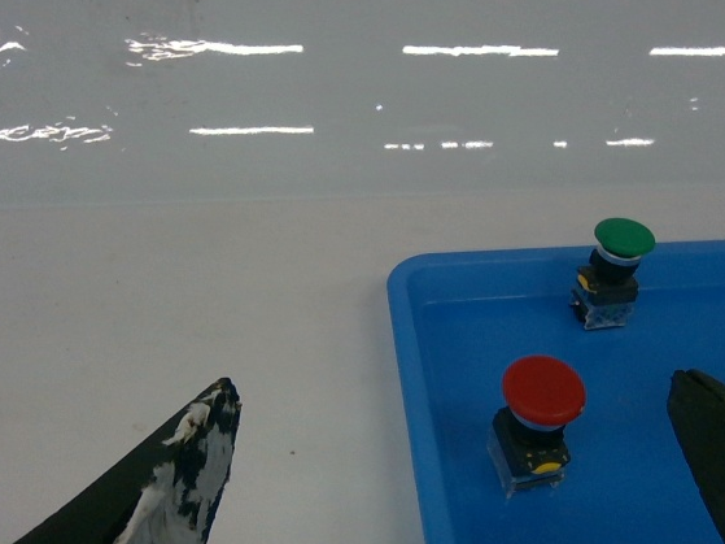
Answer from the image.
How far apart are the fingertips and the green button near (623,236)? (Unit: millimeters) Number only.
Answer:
276
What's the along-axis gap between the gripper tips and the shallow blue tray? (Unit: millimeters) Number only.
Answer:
259
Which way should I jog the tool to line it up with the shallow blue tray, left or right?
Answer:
right
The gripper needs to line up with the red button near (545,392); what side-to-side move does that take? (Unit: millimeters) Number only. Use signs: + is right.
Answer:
52
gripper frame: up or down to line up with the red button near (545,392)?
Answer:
down
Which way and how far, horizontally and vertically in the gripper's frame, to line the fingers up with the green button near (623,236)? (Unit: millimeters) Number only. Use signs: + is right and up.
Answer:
[130, -79]
